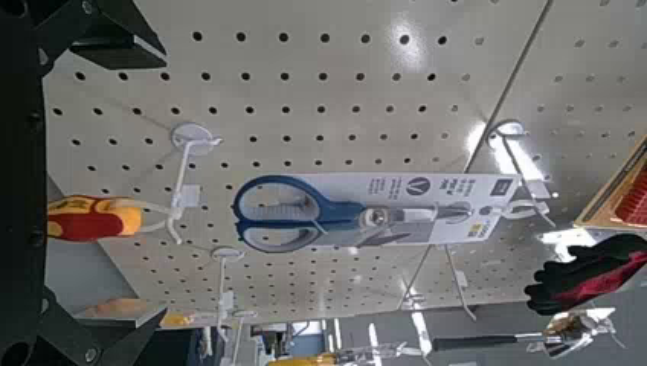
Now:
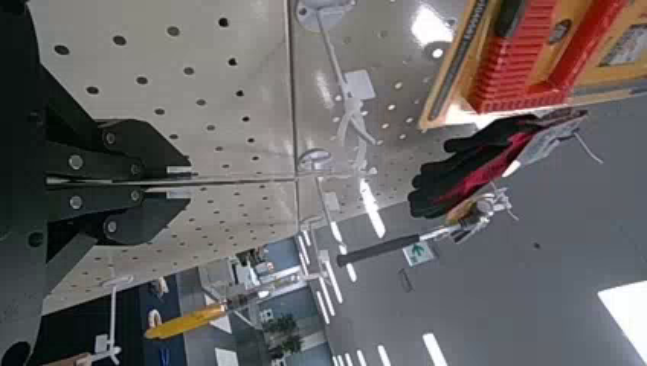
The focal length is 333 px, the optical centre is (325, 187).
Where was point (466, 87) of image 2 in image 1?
[616, 202]
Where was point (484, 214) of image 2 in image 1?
[588, 331]
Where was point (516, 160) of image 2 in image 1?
[631, 279]
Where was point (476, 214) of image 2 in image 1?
[580, 329]
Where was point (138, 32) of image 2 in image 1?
[396, 133]
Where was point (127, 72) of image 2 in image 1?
[374, 154]
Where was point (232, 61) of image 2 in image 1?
[435, 159]
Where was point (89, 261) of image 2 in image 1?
[245, 287]
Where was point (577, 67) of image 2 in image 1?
out of view
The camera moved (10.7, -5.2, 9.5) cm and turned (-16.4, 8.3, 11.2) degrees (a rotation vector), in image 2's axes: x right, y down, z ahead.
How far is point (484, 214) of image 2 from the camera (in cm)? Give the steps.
Match in image 1: (588, 331)
Lens distortion: small
Without the rotation = (588, 331) rotated by (16.4, -8.3, -11.2) degrees = (517, 180)
Parallax in y = 180 − 214 = -34 px
Pixels from centre = 180 − 187 = -7 px
Depth = (focal length × move down − pixels from centre × move ahead) ÷ parallax = (333 × (-5.2) − (-7) × 9.5) ÷ (-34) = (-1731.6 − (-66.5)) ÷ (-34) = -1665.1 ÷ (-34) = 49.0 cm
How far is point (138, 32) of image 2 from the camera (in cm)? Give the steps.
Match in image 1: (396, 133)
Lens distortion: small
Without the rotation = (396, 133) rotated by (16.4, -8.3, -11.2) degrees = (329, 20)
Parallax in x = 329 − 138 = 191 px
Pixels from centre = 329 − 325 = 4 px
Depth = (focal length × move right − pixels from centre × move ahead) ÷ parallax = (333 × 10.7 − 4 × 9.5) ÷ 191 = (3563.1 − 38) ÷ 191 = 3525.1 ÷ 191 = 18.5 cm
